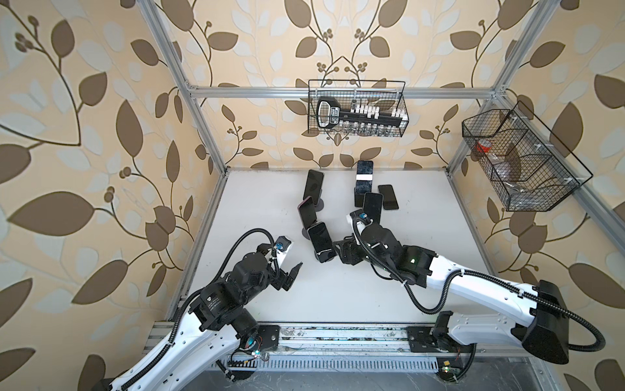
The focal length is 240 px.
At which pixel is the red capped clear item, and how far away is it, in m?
(483, 145), 0.893 m
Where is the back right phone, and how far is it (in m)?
(365, 169), 1.030 m
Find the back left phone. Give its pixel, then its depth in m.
(314, 181), 1.001 m
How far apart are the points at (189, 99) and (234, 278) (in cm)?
77.6
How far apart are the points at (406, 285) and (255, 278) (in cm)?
33.1
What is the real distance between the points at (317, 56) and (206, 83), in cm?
44.4
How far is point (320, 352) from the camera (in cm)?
73.1
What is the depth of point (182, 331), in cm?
47.2
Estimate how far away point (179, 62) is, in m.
0.87
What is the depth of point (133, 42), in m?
0.70
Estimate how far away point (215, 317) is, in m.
0.48
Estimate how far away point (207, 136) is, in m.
1.10
